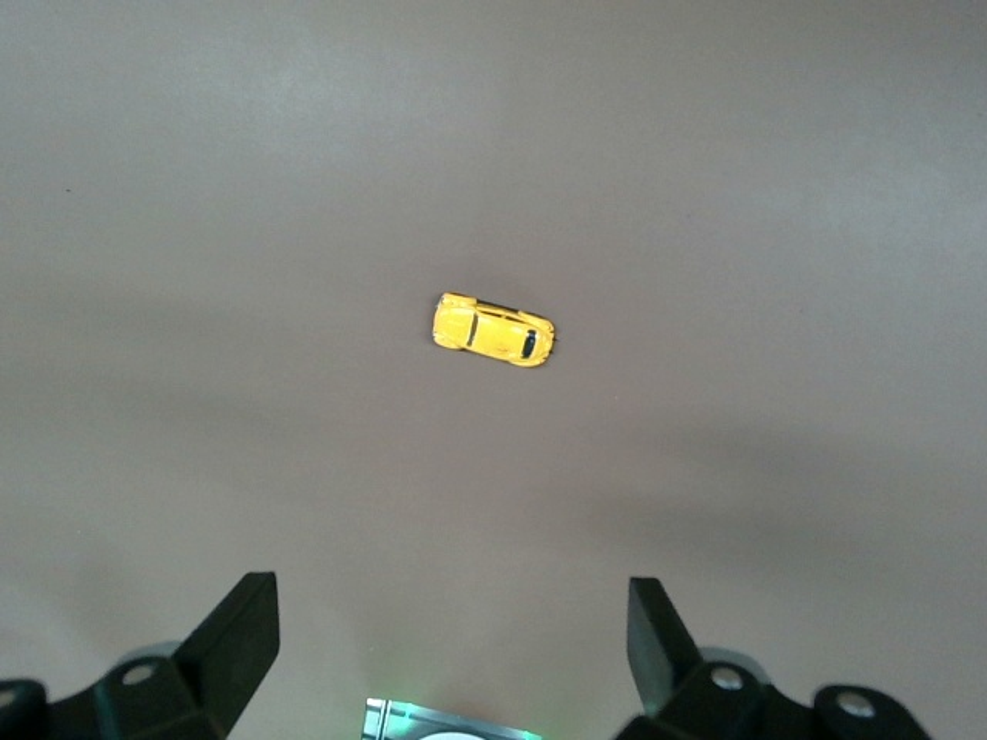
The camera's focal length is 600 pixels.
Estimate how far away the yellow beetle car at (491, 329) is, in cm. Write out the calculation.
Physical span ≈ 10.5 cm
Opposite edges: (436, 316), (551, 345)
Apparent span = √((551 − 436)² + (345 − 316)²) = 119 px
Depth = focal length × physical span ÷ apparent span = 600 × 10.5 ÷ 119 = 52.9 cm
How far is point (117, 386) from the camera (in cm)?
58.9
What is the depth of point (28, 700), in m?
0.101
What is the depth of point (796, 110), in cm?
48.6
